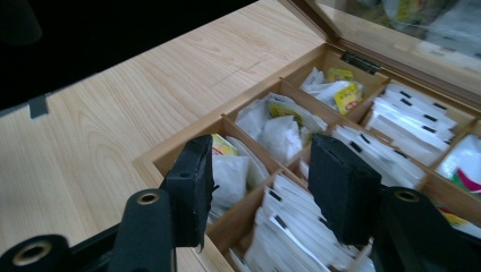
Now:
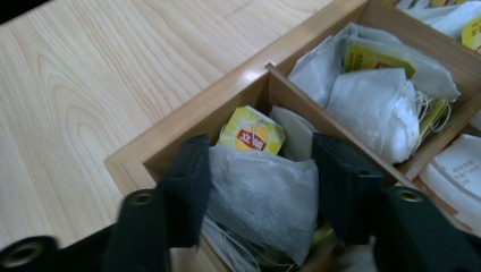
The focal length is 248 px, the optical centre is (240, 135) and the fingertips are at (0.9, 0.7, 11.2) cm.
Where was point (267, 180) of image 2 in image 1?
[218, 171]
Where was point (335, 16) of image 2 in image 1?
[261, 89]
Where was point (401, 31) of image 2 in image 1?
[297, 96]
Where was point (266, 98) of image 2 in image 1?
[223, 131]
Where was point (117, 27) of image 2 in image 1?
[135, 94]
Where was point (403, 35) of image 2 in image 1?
[297, 99]
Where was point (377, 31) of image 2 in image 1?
[283, 96]
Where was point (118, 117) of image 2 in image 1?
[132, 151]
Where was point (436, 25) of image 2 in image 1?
[322, 93]
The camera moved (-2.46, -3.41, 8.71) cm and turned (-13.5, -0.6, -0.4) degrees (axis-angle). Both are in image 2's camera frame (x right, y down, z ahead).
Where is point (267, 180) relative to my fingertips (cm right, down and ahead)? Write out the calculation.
Same point in image 1: (218, 171)
Lens distortion: small
With the camera's turn undone = (218, 171) rotated by (13.5, 0.6, 0.4) degrees = (221, 112)
Disparity in y = 112 - 180 = -68 px
Pixels from centre = 112 - 135 = -23 px
Depth = (focal length * move down - pixels from centre * move ahead) / disparity = (248 * (-3.41) - (-23) * 8.71) / (-68) = (-845.68 - (-200.33)) / (-68) = -645.35 / (-68) = 9.5 cm
Right of the camera = (x - centre x) * depth / focal length = (267 - 240) * 9.5 / 248 = 1.0 cm
Down from the camera = (y - centre y) * depth / focal length = (180 - 135) * 9.5 / 248 = 1.7 cm
From the fingertips = (right, down, depth) - fingertips = (1.0, 1.7, 9.5) - (0.9, 0.7, 11.2) = (0.1, 1.0, -1.7) cm
Between the fingers? yes
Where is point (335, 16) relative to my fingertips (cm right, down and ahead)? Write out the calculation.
Same point in image 1: (261, 89)
Lens distortion: small
With the camera's turn undone = (261, 89) rotated by (13.5, 0.6, 0.4) degrees = (266, 25)
Disparity in x = 266 - 335 = -69 px
Pixels from centre = 266 - 240 = 26 px
Depth = (focal length * move right - pixels from centre * move ahead) / disparity = (248 * (-2.46) - 26 * 8.71) / (-69) = (-610.08 - 226.46) / (-69) = -836.54 / (-69) = 12.1 cm
Right of the camera = (x - centre x) * depth / focal length = (335 - 240) * 12.1 / 248 = 4.6 cm
Down from the camera = (y - centre y) * depth / focal length = (16 - 135) * 12.1 / 248 = -5.8 cm
From the fingertips = (right, down, depth) - fingertips = (4.6, -5.8, 12.1) - (0.9, 0.7, 11.2) = (3.7, -6.5, 0.9) cm
Between the fingers? no
